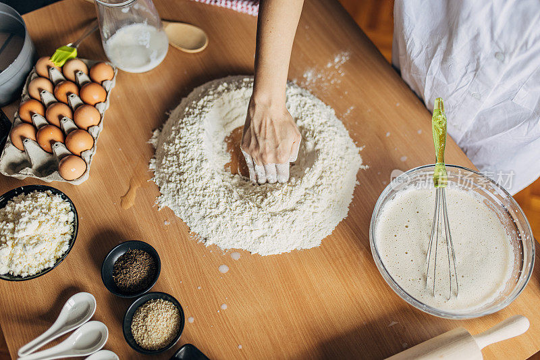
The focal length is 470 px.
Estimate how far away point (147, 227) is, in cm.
74.8
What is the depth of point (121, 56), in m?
0.83
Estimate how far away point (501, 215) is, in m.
0.73
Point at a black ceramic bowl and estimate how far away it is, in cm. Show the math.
Location: (130, 319)
Edge pixels: (127, 343), (173, 298)
Size in the image = sqrt((173 - 127)^2 + (343 - 298)^2) = 64 px
Real size ≈ 9.2 cm
Distance from the camera = focal length * real size / size in the image = 470 * 9.2 / 64 = 67.6 cm
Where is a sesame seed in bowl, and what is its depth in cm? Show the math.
Location: (153, 323)
Edge pixels: (131, 347), (175, 299)
Size in the image = sqrt((175 - 131)^2 + (347 - 299)^2) = 65 px
Real size ≈ 9.2 cm
Distance from the camera = focal length * real size / size in the image = 470 * 9.2 / 65 = 66.5 cm
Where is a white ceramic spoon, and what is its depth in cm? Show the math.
Location: (65, 321)
Edge pixels: (19, 356), (94, 297)
Size in the image = sqrt((94 - 19)^2 + (356 - 297)^2) = 95 px
Real size ≈ 13.8 cm
Distance from the camera = focal length * real size / size in the image = 470 * 13.8 / 95 = 68.3 cm
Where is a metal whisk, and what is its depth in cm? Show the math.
Location: (440, 207)
Edge pixels: (438, 97), (448, 298)
Size in the image = sqrt((448 - 438)^2 + (298 - 97)^2) = 201 px
Real size ≈ 29.9 cm
Distance from the camera = focal length * real size / size in the image = 470 * 29.9 / 201 = 69.9 cm
